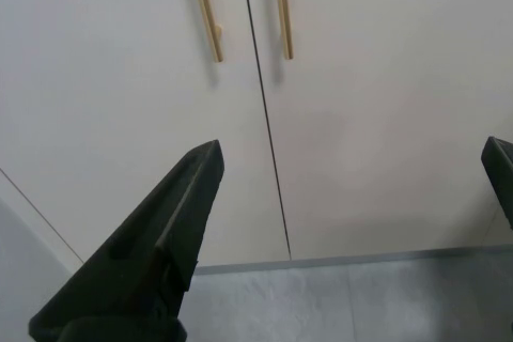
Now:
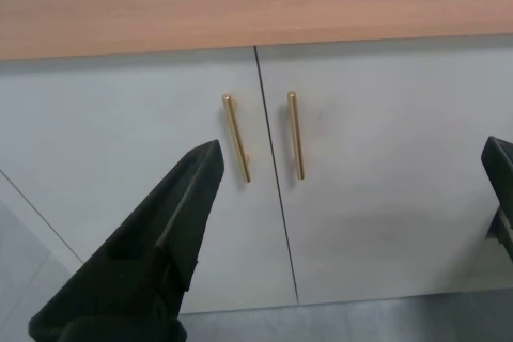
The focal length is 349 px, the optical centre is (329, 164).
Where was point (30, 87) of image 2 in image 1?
out of view
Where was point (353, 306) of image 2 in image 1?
[354, 267]
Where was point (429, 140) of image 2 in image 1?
out of view
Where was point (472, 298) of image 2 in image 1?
[492, 259]
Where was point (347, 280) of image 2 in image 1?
[348, 221]
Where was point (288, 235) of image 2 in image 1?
[273, 147]
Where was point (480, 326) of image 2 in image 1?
[502, 288]
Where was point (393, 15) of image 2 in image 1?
out of view
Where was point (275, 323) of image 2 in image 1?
[264, 286]
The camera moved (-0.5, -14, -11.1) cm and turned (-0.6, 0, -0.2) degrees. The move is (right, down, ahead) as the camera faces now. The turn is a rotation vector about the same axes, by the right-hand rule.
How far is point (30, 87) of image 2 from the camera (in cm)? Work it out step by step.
In image 1: out of view, so can't triangulate
Depth ≈ 35.5 cm
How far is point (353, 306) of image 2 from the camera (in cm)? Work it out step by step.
In image 1: (354, 267)
Lens distortion: small
Without the rotation = (354, 267) rotated by (0.6, 0, 0.2) degrees = (354, 263)
Disparity in y = 263 - 306 = -43 px
Pixels from centre = 263 - 164 = 99 px
Depth = (focal length * move down - pixels from centre * move ahead) / disparity = (349 * (-14) - 99 * (-11.1)) / (-43) = (-4886 - (-1098.9)) / (-43) = -3787.1 / (-43) = 88.1 cm
